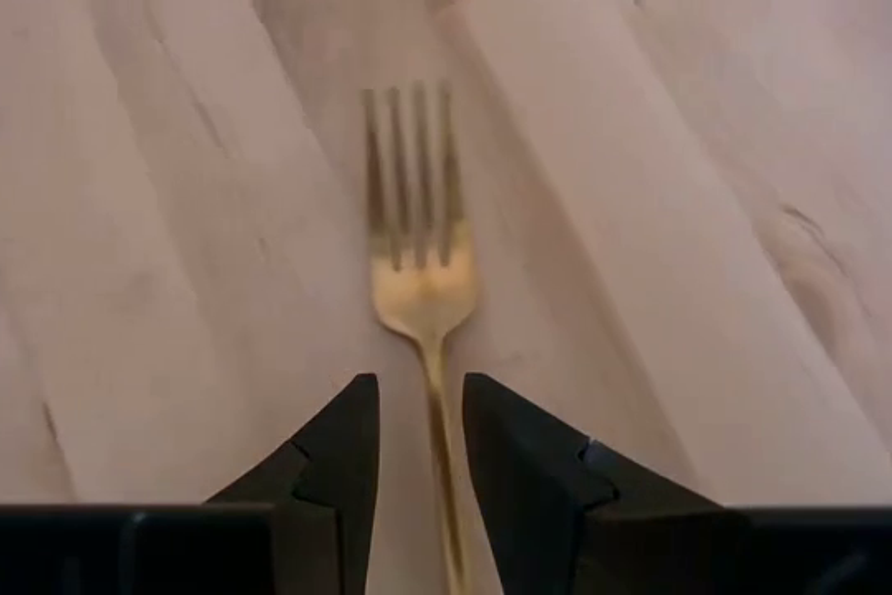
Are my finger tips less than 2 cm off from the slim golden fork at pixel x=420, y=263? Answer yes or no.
No.
